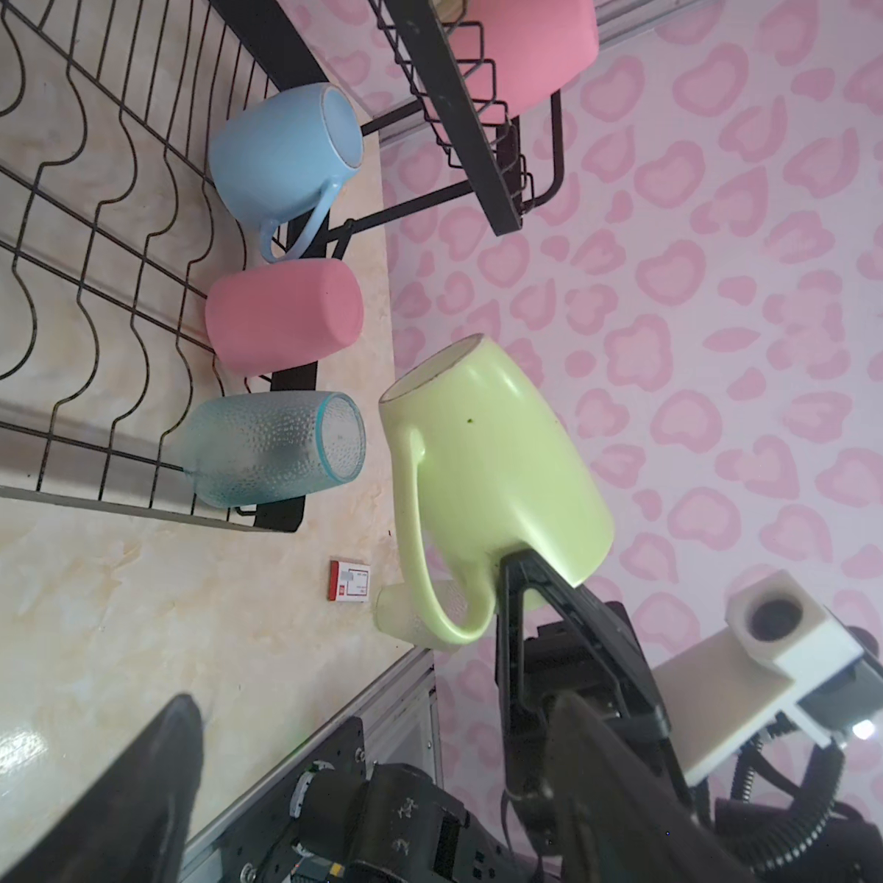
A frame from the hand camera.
Prompt: What's the camera's distance to the teal tumbler at [272, 447]? Measure in meters.
Response: 0.321 m

Prompt: Which one's further back, the pale yellow-green mug at [494, 472] or the pink tumbler at [282, 315]?
Response: the pink tumbler

Prompt: How much jaw opening does the light blue mug at [288, 157] require? Measure in meters.
Response: 0.120 m

Prompt: Give me a length estimate for the teal tumbler at [272, 447]. Measure in meters.
Response: 0.134 m

